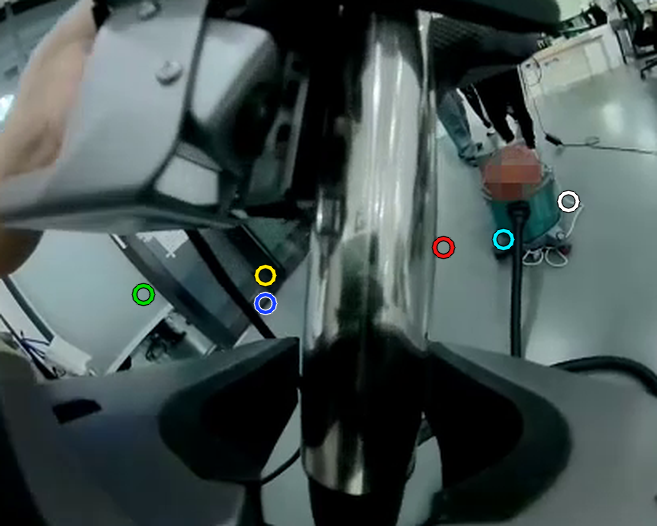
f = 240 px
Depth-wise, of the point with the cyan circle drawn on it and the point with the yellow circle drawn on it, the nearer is the point with the cyan circle drawn on it.
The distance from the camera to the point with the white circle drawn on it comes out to 91 cm.
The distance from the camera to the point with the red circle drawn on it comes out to 141 cm.
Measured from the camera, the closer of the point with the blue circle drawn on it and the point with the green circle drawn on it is the point with the green circle drawn on it.
